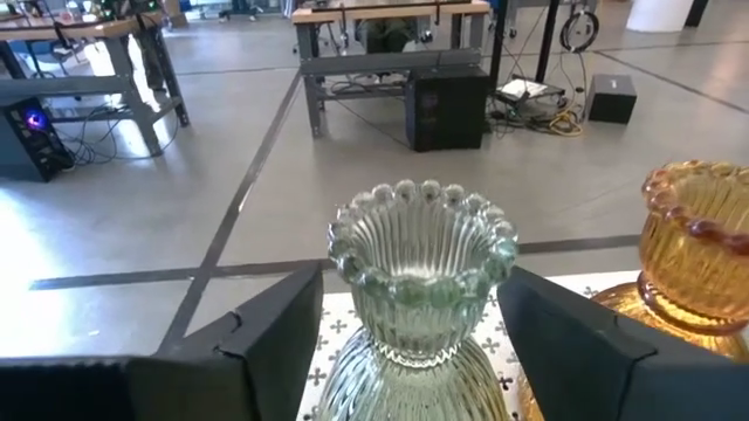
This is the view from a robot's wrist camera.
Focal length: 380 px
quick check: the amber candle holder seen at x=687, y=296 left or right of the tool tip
right

